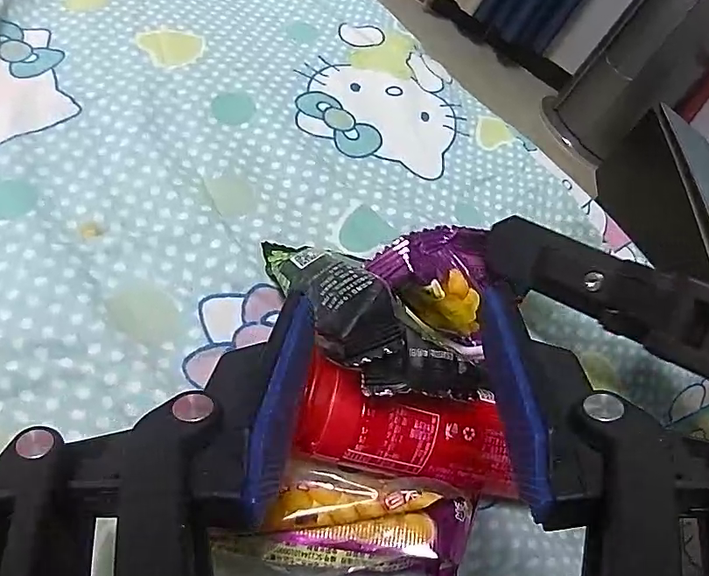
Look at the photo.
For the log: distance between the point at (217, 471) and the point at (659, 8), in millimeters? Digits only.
1905
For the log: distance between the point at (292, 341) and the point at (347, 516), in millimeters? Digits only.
48
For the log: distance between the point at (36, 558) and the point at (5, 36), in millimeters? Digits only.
205
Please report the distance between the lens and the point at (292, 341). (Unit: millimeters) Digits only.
107
